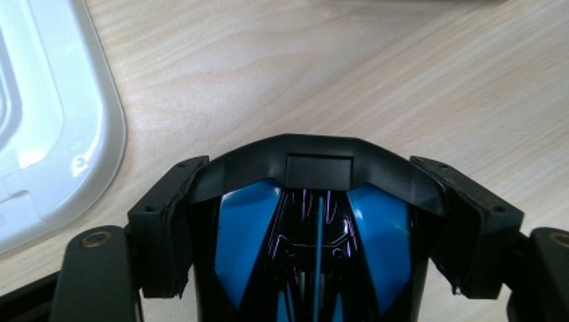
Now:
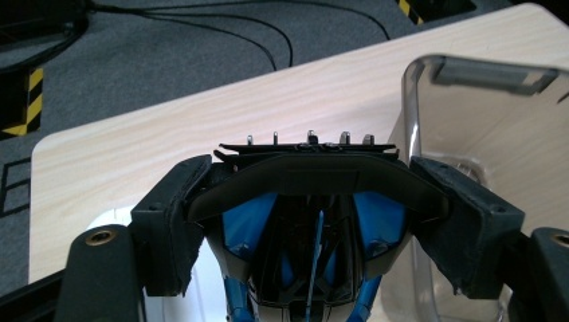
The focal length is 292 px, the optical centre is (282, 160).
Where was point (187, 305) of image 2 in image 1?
out of view
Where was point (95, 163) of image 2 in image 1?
out of view
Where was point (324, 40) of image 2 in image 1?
out of view
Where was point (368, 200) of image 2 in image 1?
on the gripper
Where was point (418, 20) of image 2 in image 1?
out of view
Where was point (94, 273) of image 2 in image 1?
on the gripper
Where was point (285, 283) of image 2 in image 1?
moved
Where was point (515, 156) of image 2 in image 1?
out of view
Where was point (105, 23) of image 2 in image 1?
out of view
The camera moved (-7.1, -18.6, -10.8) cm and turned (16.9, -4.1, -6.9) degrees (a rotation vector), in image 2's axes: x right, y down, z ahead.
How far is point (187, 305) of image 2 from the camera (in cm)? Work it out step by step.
In image 1: out of view, so can't triangulate
Estimated depth ≈ 27.0 cm
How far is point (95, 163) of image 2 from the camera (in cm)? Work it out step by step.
In image 1: out of view, so can't triangulate
Estimated depth ≈ 34.1 cm
